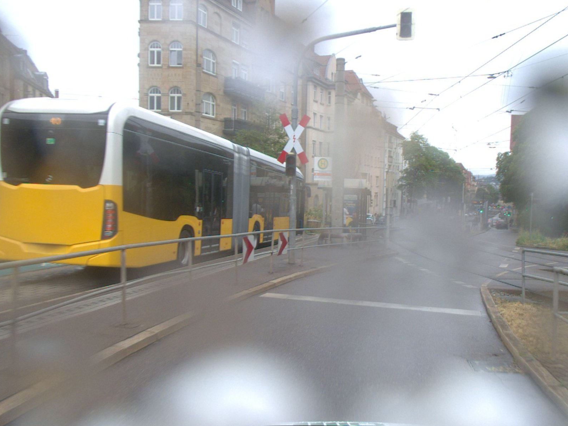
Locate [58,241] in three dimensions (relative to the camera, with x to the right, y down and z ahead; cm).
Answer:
(-402, 48, 1043)

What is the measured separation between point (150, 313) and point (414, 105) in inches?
674

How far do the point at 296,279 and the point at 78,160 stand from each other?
5104mm

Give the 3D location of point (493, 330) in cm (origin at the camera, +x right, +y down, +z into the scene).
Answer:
(296, 158, 798)

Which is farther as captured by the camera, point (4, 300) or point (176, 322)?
point (4, 300)

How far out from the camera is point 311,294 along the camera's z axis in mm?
10921

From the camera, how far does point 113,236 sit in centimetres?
1028

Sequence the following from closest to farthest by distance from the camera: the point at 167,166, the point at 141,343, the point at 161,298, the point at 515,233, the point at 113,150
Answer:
the point at 141,343 → the point at 161,298 → the point at 113,150 → the point at 167,166 → the point at 515,233

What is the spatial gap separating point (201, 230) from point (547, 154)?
4241cm

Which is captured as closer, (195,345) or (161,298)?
(195,345)

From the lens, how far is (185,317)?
7.60 metres

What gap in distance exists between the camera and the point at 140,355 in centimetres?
603

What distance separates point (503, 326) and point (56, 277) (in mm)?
9012

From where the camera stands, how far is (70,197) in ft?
33.9

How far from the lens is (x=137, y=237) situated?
11.0 m

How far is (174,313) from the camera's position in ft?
25.7

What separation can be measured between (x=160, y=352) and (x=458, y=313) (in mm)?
5134

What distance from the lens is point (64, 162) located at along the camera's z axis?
409 inches

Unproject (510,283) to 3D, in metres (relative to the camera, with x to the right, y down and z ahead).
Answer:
(5.79, 1.72, 14.41)

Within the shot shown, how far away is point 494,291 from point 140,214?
7567 millimetres

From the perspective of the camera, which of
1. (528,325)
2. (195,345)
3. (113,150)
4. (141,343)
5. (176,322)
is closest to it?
(141,343)

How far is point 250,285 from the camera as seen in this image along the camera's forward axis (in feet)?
36.4

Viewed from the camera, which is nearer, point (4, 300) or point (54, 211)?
point (4, 300)
